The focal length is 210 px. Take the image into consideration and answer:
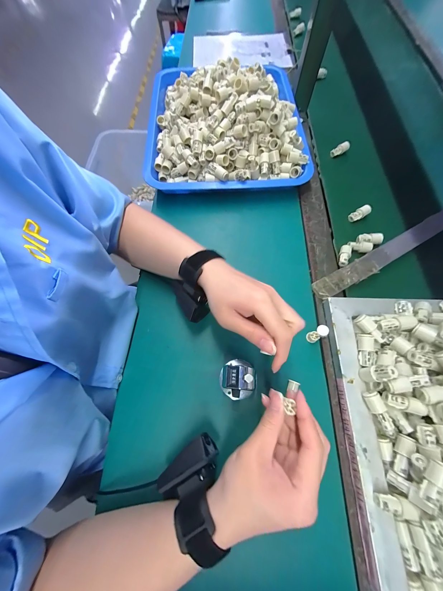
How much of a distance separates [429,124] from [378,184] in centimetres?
35.0

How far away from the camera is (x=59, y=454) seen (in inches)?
8.17

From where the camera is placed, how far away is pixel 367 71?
2.246ft

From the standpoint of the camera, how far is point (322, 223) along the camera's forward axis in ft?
1.381

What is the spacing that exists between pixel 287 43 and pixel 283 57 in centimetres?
5.6

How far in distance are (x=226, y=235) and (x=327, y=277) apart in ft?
0.684

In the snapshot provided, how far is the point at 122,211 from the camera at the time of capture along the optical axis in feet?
1.047

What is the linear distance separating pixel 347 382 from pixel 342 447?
0.082 metres

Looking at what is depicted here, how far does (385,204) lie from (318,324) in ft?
1.098

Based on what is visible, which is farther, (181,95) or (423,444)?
(181,95)

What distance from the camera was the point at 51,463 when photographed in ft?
0.663

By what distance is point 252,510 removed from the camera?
0.174 meters

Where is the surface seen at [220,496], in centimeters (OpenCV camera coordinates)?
(0.0, 18.5, 19.6)

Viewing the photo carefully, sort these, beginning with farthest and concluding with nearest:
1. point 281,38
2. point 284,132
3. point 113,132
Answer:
point 113,132, point 281,38, point 284,132

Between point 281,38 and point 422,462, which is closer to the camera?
point 422,462

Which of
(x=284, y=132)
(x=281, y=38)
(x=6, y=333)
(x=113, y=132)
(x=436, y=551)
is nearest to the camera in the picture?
(x=6, y=333)

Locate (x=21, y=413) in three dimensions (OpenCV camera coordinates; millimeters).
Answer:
(-157, 93, 168)

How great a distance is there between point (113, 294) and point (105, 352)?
79 mm

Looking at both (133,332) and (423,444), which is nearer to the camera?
(423,444)

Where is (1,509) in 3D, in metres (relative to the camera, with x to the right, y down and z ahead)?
(-0.173, 0.169, 0.169)

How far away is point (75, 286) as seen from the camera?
228mm

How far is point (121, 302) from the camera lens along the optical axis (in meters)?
0.300

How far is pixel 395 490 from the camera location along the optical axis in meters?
0.245
